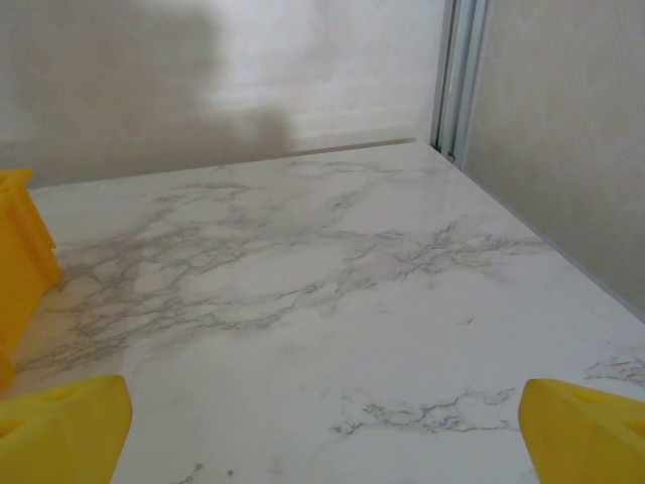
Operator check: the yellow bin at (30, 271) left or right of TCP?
Left.
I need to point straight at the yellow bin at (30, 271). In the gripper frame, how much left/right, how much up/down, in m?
Left by 0.195 meters; down by 0.053 meters.
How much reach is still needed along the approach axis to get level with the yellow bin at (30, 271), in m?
Approx. 0.157 meters.
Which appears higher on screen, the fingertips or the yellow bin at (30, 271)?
The yellow bin at (30, 271).
